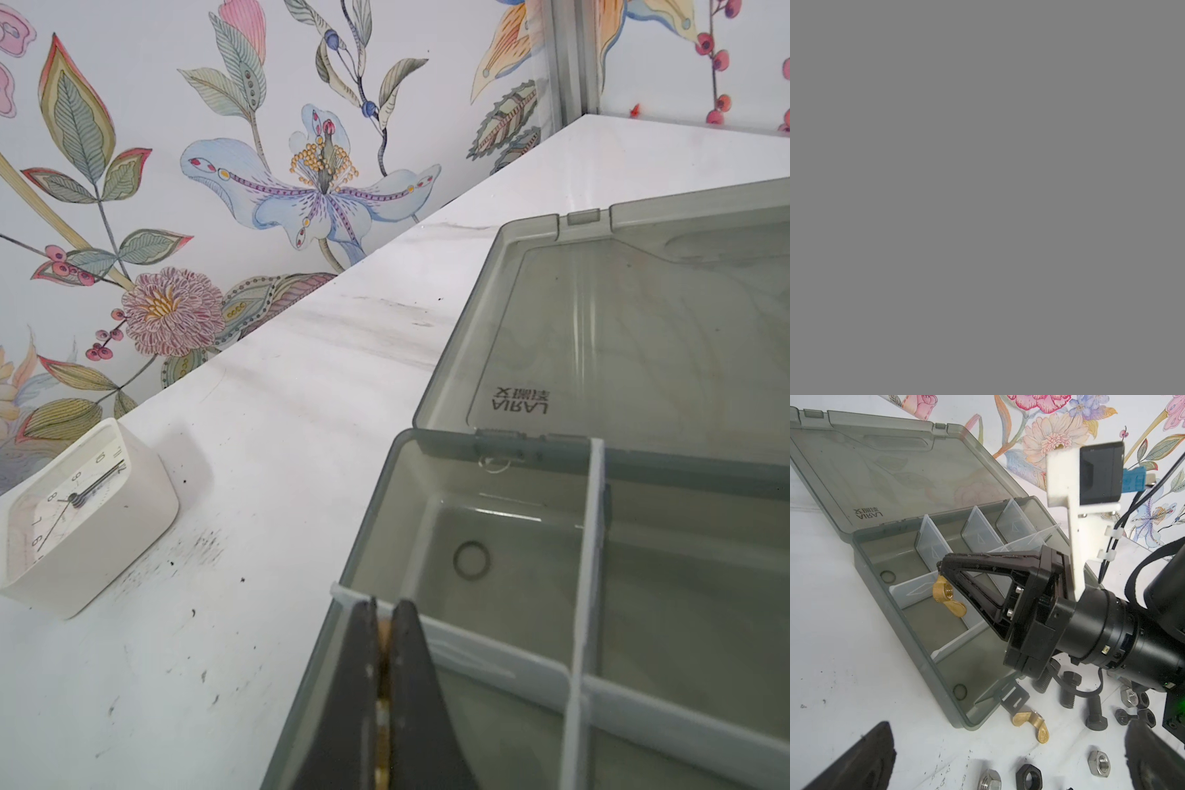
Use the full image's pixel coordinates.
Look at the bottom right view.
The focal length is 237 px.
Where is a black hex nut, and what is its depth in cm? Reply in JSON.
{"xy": [1029, 780], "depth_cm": 24.3}
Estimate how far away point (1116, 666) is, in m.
0.185
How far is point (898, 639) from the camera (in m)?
0.240
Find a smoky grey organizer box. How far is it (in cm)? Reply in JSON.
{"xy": [907, 632], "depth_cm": 20.6}
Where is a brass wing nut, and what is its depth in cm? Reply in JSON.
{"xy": [948, 597], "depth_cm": 21.2}
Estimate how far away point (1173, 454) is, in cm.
54.0
